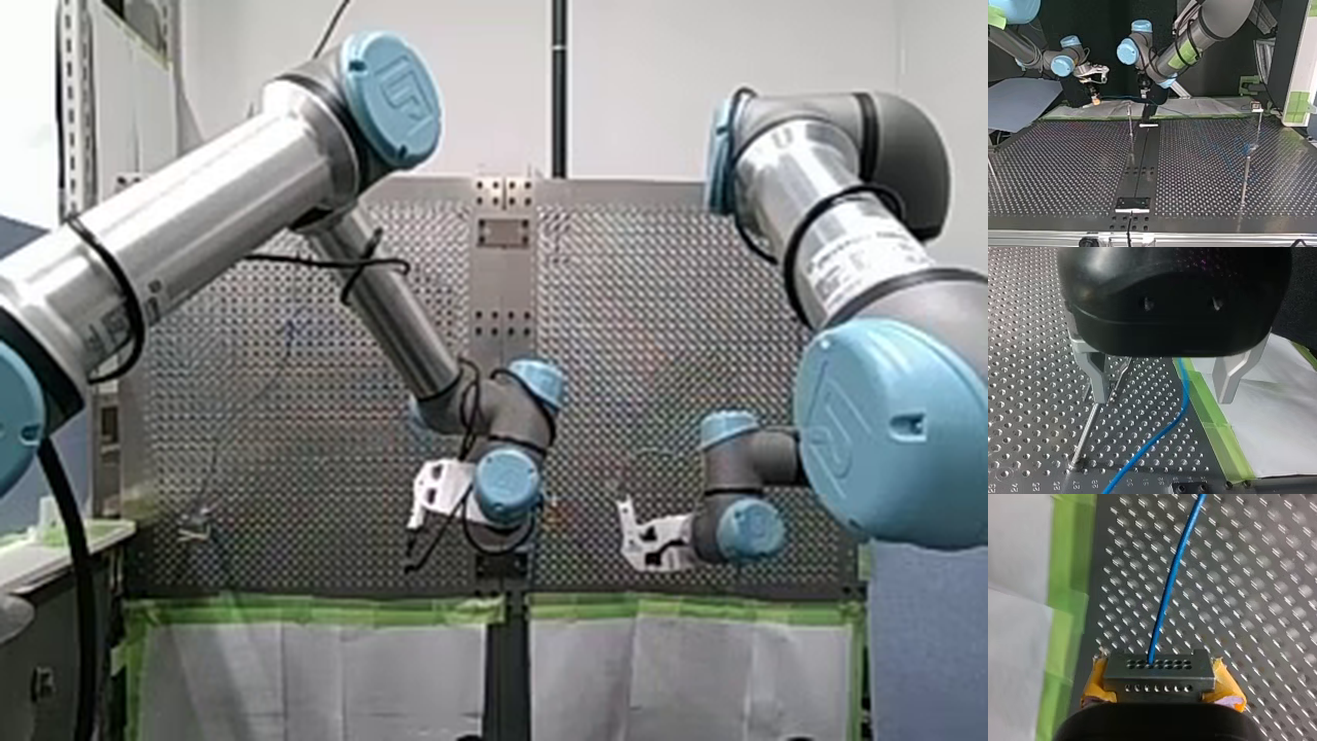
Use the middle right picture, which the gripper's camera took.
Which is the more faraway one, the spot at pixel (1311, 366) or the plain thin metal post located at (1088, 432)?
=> It's the spot at pixel (1311, 366).
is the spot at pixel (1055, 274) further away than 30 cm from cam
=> Yes
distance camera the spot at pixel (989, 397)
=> It's 36.2 cm away.
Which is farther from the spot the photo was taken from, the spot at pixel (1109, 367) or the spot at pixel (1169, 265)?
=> The spot at pixel (1109, 367) is farther.
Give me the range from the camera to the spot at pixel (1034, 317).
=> The camera is 50.7 cm from the spot at pixel (1034, 317).
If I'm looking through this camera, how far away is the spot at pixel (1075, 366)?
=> I'd say 45.7 cm.
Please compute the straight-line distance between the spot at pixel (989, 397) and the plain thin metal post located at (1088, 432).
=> I get 14.7 cm.
